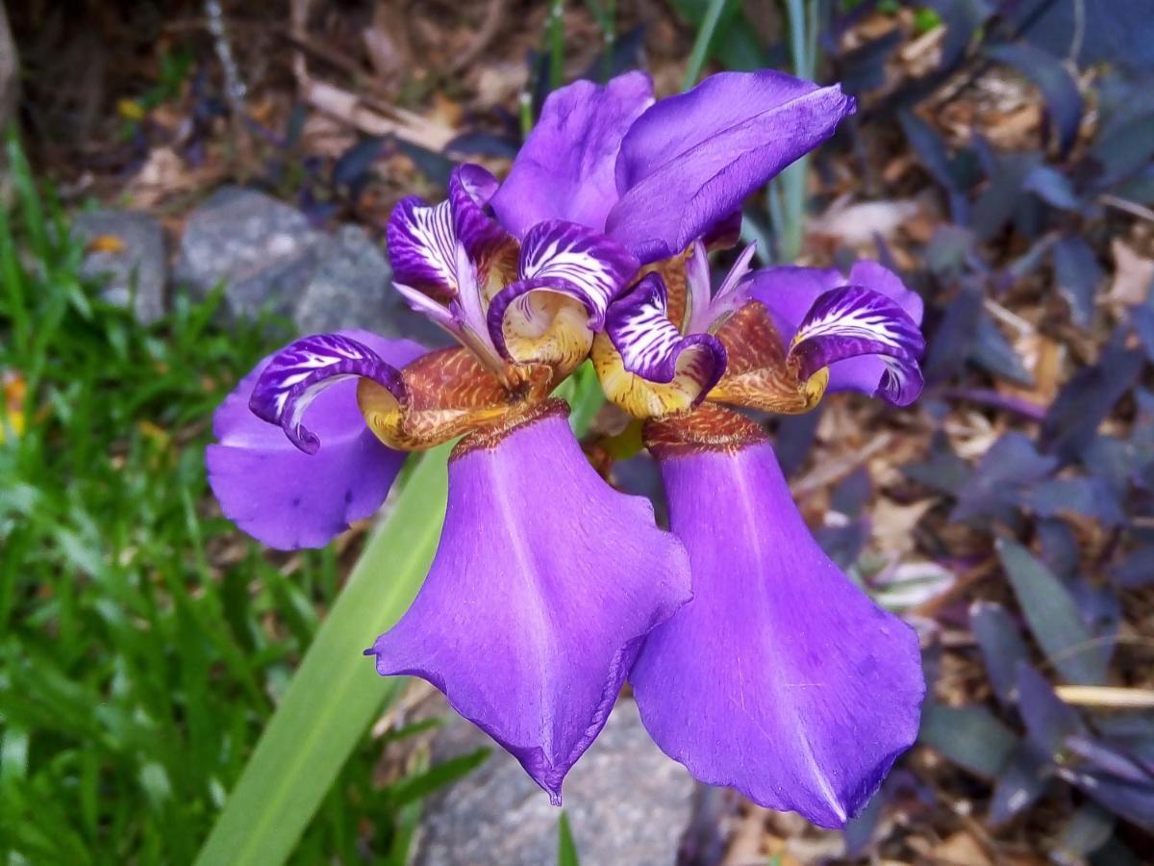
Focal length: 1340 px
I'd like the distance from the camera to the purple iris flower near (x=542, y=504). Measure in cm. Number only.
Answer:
18.2
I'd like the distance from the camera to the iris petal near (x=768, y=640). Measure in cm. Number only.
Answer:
18.0
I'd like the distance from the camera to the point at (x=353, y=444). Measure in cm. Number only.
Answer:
21.5
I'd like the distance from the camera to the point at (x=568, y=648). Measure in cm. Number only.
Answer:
17.1
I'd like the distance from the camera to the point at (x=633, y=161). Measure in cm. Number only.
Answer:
19.2
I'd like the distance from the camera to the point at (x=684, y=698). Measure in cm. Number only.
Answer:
18.0
